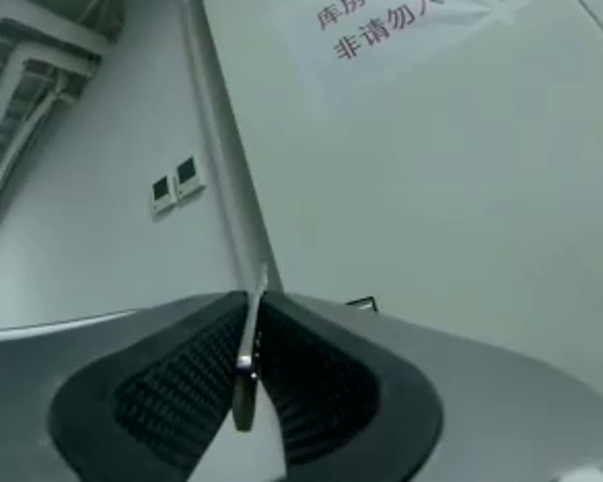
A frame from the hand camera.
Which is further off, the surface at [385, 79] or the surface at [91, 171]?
the surface at [91, 171]

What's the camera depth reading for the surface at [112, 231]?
33.5 in

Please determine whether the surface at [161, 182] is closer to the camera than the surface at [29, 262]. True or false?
true

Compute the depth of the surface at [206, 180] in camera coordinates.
25.2 in

